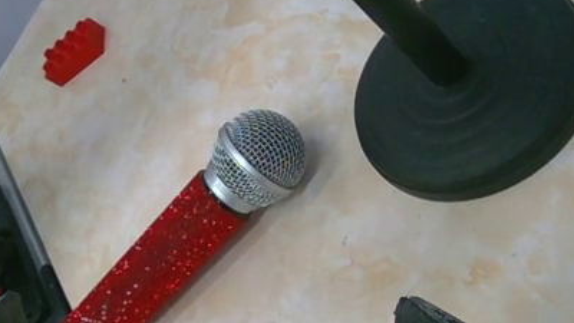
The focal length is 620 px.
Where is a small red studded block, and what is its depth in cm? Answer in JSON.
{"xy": [75, 50], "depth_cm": 54.9}
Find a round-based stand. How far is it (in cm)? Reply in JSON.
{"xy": [455, 139], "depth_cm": 27.2}
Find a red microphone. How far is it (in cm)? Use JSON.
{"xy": [253, 175], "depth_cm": 31.5}
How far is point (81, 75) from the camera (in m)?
0.564
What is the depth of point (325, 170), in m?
0.337
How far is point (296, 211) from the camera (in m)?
0.343
